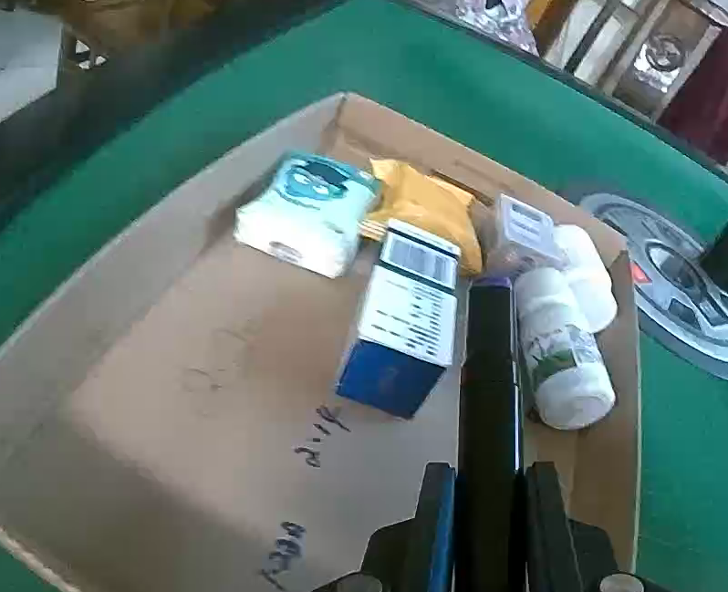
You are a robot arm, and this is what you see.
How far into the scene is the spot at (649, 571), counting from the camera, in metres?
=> 0.191m.
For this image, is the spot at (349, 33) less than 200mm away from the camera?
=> No.
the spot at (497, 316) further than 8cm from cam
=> Yes.
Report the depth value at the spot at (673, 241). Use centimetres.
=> 43.7cm.
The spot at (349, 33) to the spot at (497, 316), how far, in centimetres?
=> 47.4cm.
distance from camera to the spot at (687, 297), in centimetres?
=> 37.0cm.
